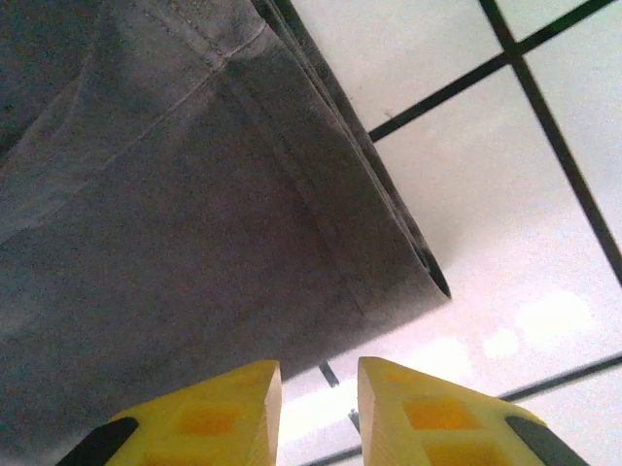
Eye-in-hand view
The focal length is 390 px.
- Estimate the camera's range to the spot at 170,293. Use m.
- 0.141 m
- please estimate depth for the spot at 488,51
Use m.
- 0.109 m
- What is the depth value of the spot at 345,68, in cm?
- 11.7 cm
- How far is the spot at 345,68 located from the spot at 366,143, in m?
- 0.024 m
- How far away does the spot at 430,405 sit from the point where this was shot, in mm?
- 70 mm
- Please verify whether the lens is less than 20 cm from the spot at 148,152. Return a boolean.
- True
